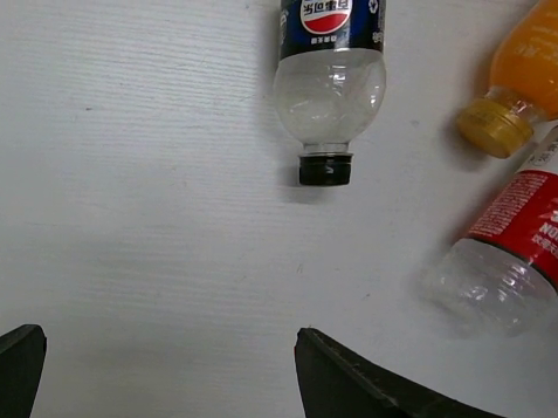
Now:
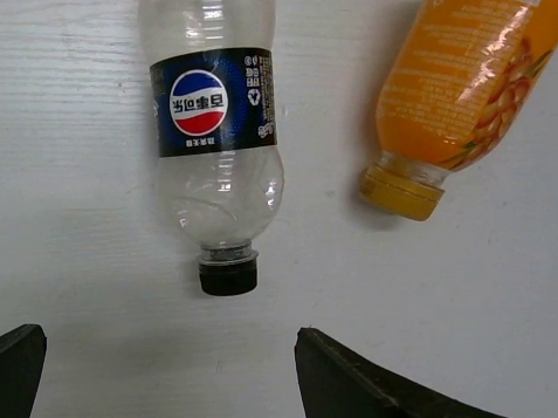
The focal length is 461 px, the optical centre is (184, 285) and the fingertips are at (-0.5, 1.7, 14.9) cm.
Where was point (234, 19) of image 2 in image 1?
out of view
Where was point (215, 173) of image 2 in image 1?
[329, 72]
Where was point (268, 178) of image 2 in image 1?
[373, 82]
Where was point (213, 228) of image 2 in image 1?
[318, 124]
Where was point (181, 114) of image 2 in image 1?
[310, 15]
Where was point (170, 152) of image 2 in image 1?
[292, 52]
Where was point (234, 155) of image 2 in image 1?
[350, 52]
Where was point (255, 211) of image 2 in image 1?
[359, 109]
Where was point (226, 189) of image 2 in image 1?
[337, 84]
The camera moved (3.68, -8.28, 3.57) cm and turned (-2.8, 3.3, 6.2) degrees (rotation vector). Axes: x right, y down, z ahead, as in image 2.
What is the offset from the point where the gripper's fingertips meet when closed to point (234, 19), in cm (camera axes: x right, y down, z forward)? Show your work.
In image 1: out of view, so can't triangulate
Estimated depth: about 18.3 cm
Right of the camera = (x - centre x) * depth / focal length = (234 - 184) * 18.3 / 461 = 2.0 cm
Down from the camera = (y - centre y) * depth / focal length = (19 - 285) * 18.3 / 461 = -10.6 cm
From the fingertips = (right, down, depth) - fingertips = (2.0, -10.6, 18.3) - (-0.5, 1.7, 14.9) = (2.5, -12.3, 3.4) cm
Between the fingers? no
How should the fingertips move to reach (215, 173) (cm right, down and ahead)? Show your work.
In image 1: (329, 72)
Lens distortion: small
Without the rotation = (329, 72) rotated by (2.8, -3.3, -6.2) degrees = (278, 34)
Parallax in y = 34 - 173 = -139 px
Pixels from centre = 34 - 285 = -251 px
Depth = (focal length * move down - pixels from centre * move ahead) / parallax = (461 * (-8.28) - (-251) * 3.57) / (-139) = (-3817.08 - (-896.07)) / (-139) = -2921.01 / (-139) = 21.0 cm
Right of the camera = (x - centre x) * depth / focal length = (215 - 184) * 21.0 / 461 = 1.4 cm
Down from the camera = (y - centre y) * depth / focal length = (173 - 285) * 21.0 / 461 = -5.1 cm
From the fingertips = (right, down, depth) - fingertips = (1.4, -5.1, 21.0) - (-0.5, 1.7, 14.9) = (1.9, -6.8, 6.1) cm
Between the fingers? no
